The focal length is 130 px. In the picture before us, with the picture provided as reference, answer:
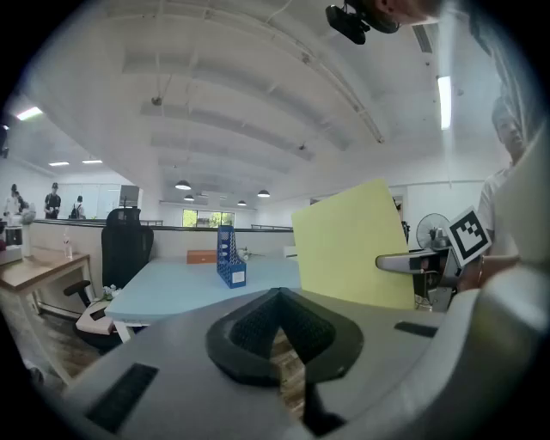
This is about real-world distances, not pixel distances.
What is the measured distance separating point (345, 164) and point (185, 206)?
6841 millimetres

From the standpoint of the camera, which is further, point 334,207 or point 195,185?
point 195,185

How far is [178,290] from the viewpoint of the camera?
1.556ft

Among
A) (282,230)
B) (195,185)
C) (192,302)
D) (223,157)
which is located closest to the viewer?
(192,302)

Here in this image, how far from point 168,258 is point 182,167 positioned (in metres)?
5.165

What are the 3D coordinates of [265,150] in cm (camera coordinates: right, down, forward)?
(-36.1, -244.0, 412.6)

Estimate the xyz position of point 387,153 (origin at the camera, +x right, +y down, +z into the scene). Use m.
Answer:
(2.887, -1.784, 2.539)

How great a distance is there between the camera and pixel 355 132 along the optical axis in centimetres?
270.1

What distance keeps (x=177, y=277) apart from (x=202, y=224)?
5.990m

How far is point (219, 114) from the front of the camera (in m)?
2.608

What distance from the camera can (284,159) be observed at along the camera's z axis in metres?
4.582

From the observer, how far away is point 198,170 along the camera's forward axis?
4.710 metres

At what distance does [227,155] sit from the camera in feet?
13.599

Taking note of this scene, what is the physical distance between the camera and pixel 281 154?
4273 mm

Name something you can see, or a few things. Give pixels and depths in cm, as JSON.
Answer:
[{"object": "folder", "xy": [357, 245], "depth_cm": 23.9}, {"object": "file holder", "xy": [230, 258], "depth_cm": 78.2}]

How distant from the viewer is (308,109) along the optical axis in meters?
2.297

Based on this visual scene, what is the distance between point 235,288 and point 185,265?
1.615 feet

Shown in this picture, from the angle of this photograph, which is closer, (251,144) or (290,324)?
(290,324)
